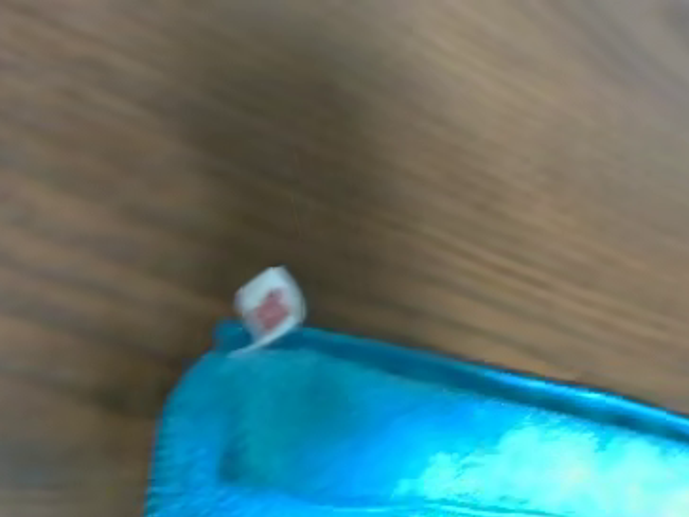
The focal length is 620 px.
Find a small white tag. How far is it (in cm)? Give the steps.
Pixel: (269, 305)
Edge pixels: (242, 321), (298, 289)
Size in pixels = sqrt((298 - 242)**2 + (321 - 289)**2) = 64 px
True size ~ 1.8 cm
Distance = focal length * true size / size in pixels = 620 * 1.8 / 64 = 17.4 cm
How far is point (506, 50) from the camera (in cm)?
23.8
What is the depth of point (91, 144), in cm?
15.4
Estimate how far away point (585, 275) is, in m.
0.247
